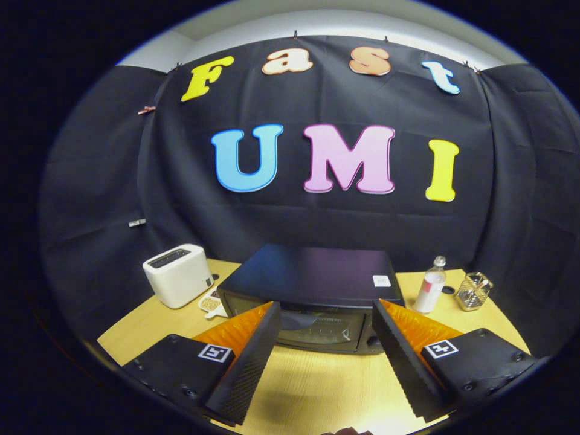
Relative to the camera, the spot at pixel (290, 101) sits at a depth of 74 cm.
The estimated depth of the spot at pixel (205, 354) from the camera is 7 cm.
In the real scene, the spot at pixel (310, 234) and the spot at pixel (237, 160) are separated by 50 cm, point to point.
